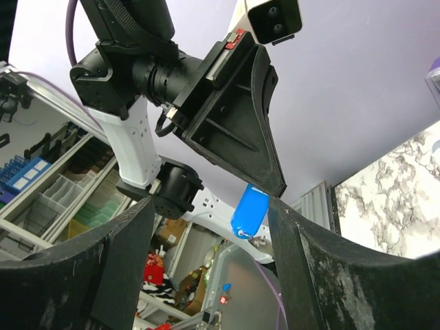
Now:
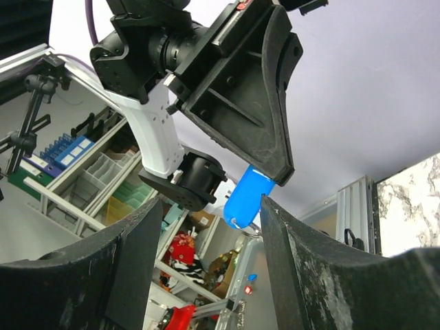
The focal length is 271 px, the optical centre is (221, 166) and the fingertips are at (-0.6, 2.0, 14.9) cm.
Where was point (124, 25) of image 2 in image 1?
[110, 50]
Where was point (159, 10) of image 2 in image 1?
[147, 42]
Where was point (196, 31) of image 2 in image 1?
[184, 62]
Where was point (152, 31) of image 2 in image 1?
[138, 56]
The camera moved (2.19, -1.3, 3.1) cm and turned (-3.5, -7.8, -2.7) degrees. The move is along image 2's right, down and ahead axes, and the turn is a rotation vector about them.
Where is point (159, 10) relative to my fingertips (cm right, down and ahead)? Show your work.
Same point in image 1: (147, 42)
Lens distortion: small
Corrected for the turn = (147, 42) rotated by (3.5, 7.8, 2.7) degrees = (190, 22)
Disparity in x = 190 - 159 = 31 px
Pixels from centre = 190 - 221 = -31 px
Depth = (focal length × move right - pixels from centre × move ahead) / disparity = (271 × 2.19 - (-31) × 3.1) / 31 = (593.49 - (-96.1)) / 31 = 689.59 / 31 = 22.2 cm
Right of the camera ≈ -5.2 cm
Down from the camera ≈ -12.9 cm
From the fingertips = (right, down, depth) - fingertips = (-5.2, -12.9, 22.2) - (-0.6, 2.0, 14.9) = (-4.6, -14.9, 7.3) cm
Between the fingers? no
